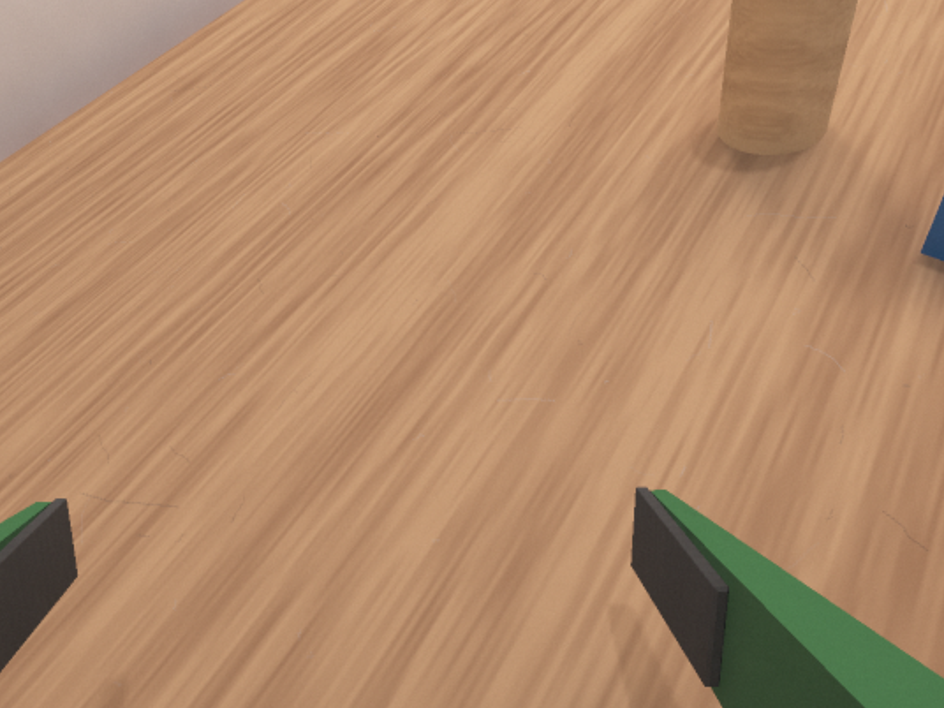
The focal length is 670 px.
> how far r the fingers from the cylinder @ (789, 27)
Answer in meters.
~0.203 m
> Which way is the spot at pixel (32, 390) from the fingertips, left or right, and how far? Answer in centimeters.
left: 12.7 cm
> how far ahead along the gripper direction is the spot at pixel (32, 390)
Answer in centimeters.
~12.0 cm
